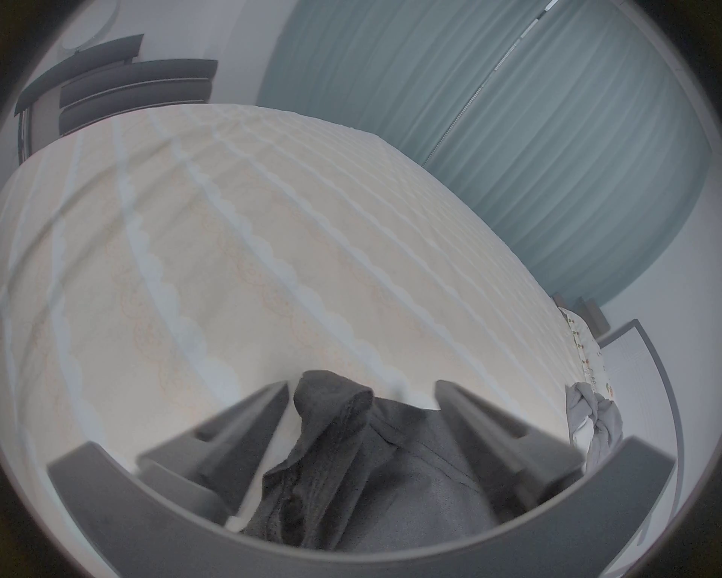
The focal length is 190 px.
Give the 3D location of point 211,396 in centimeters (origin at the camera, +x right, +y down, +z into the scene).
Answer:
(-7.2, 5.2, 7.3)

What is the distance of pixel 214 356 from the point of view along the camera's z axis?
8.5cm

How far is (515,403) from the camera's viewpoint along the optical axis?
17.2cm

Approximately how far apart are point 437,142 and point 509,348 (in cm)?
124.7

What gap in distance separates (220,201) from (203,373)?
14.6 cm

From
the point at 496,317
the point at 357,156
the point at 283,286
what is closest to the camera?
the point at 283,286

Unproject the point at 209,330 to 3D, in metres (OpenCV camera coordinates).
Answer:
(-0.082, 0.023, 0.090)

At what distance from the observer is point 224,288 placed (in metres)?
0.108

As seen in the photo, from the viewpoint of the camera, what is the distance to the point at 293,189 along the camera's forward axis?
0.667 ft

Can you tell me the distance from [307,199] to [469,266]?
0.292 metres

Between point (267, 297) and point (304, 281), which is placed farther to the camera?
point (304, 281)

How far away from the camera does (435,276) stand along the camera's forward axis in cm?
23.6

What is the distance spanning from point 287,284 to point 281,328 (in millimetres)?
34

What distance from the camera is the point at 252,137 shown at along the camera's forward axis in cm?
24.8

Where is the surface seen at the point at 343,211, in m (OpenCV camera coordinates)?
(-0.018, -0.094, 0.224)

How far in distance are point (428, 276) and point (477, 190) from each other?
1.175 meters

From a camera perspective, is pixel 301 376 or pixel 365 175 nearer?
pixel 301 376

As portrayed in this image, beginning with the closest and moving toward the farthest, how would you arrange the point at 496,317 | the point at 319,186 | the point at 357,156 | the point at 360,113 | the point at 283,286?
the point at 283,286 → the point at 319,186 → the point at 496,317 → the point at 357,156 → the point at 360,113

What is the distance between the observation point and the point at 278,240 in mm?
151

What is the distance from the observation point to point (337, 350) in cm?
12.2

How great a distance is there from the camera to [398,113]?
95.6 centimetres

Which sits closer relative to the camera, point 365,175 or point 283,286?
point 283,286

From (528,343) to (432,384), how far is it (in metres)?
0.297
